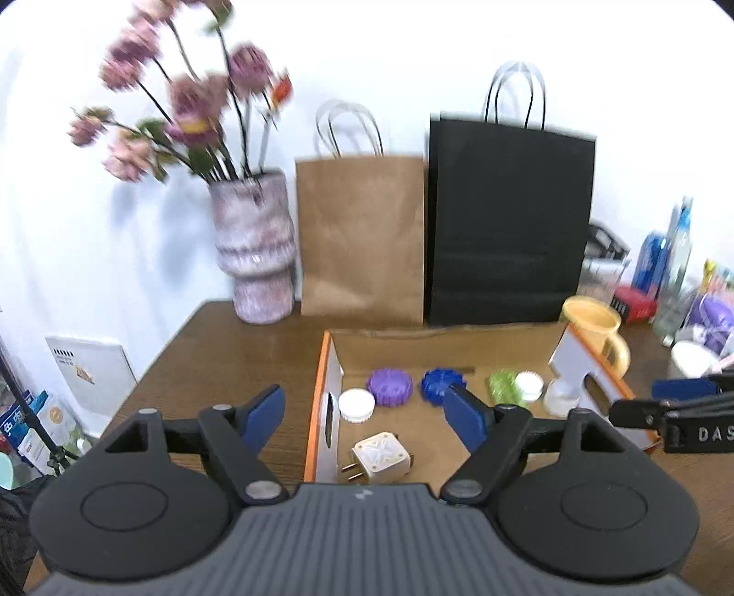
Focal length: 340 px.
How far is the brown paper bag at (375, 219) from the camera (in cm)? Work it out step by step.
Physical span ≈ 20.5 cm
Endpoints: (298, 219), (423, 219)
Span in pixels = 423 - 298 = 125 px
Depth = focal length · physical span / span in pixels = 340 · 20.5 / 125 = 55.8 cm
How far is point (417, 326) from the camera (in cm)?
55.5
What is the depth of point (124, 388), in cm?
84.3
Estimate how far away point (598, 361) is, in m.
0.344
